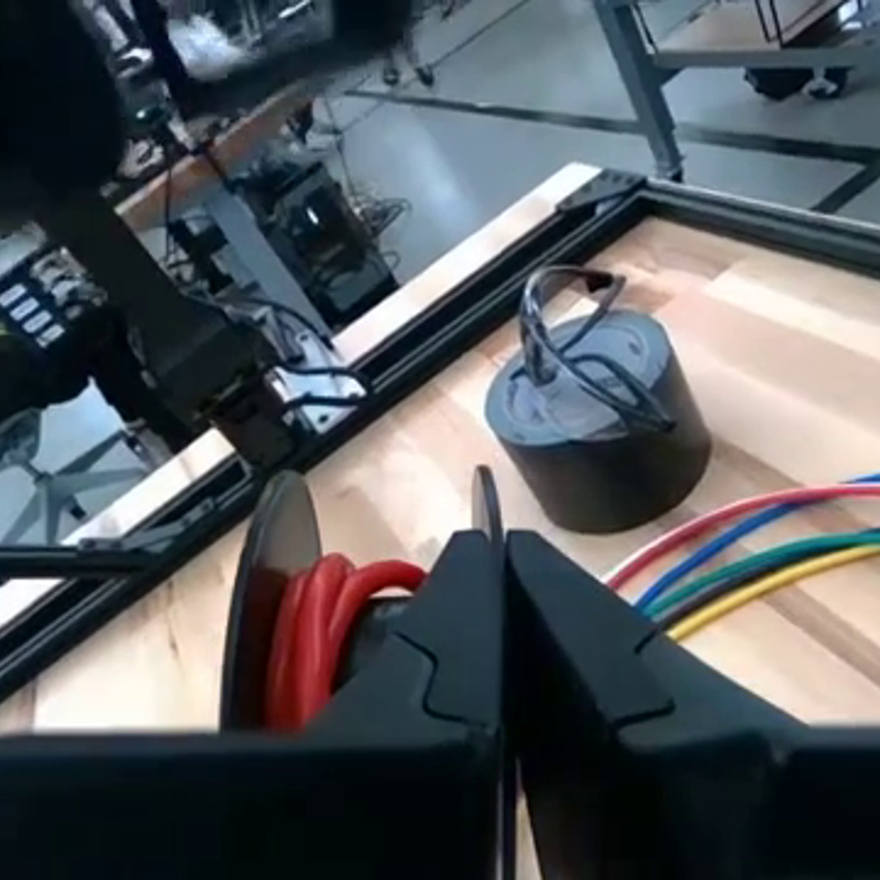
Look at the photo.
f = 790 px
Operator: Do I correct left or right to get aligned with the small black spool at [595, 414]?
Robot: I'd say right.
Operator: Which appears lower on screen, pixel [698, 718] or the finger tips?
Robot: Pixel [698, 718] is lower in the shot.
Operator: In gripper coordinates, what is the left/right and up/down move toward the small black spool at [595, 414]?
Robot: You'd move 7.6 cm to the right and 7.3 cm down.
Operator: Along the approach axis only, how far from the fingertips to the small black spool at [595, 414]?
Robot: 27.4 cm along the approach axis.
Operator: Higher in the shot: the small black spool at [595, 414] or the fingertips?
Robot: The small black spool at [595, 414] is higher in the shot.
